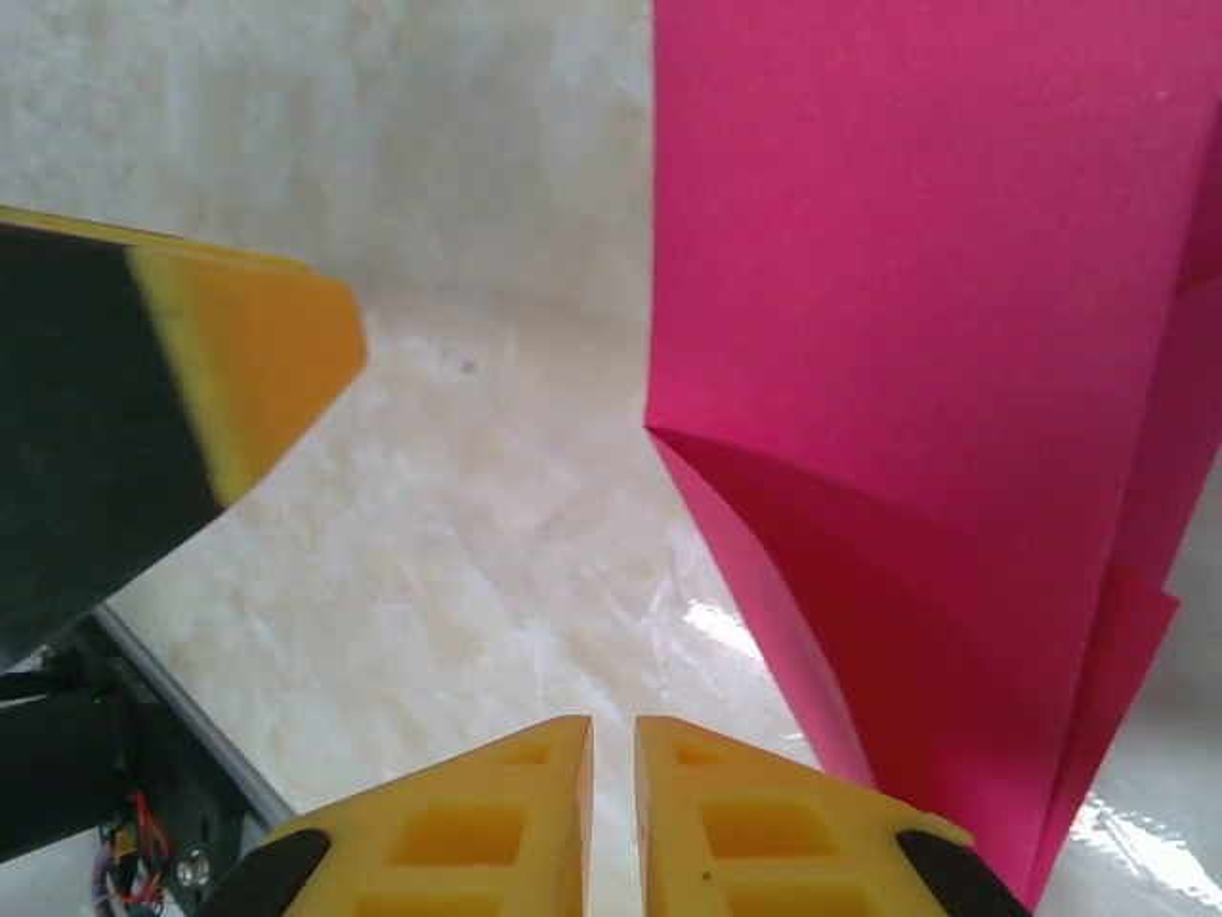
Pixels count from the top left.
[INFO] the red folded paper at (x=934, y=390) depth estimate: 11.3 centimetres
